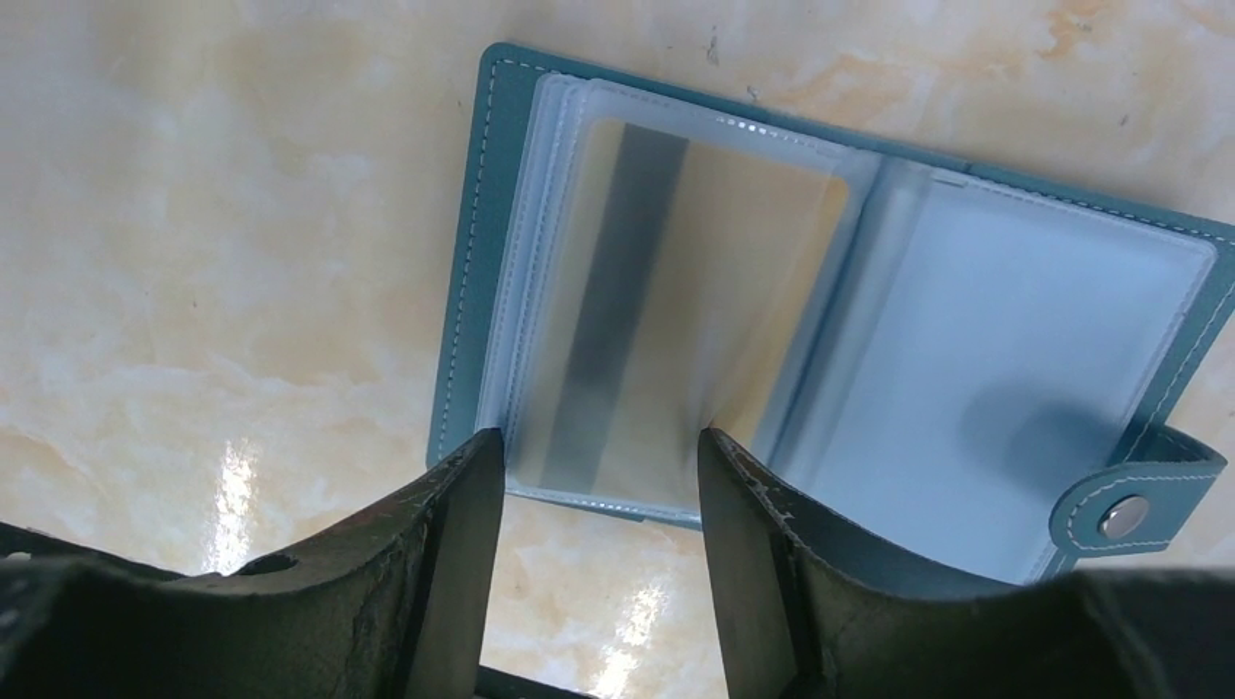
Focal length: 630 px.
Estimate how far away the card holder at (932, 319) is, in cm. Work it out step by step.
Real size ≈ 17.4 cm
Opposite edges: (456, 258), (1173, 401)
Size in pixels = √((1173 - 456)² + (401 - 258)²) = 731 px
Depth = focal length × real size / size in pixels = 630 × 17.4 / 731 = 15.0 cm
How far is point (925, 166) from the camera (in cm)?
13.2
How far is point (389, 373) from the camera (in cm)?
15.4
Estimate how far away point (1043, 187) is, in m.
0.135
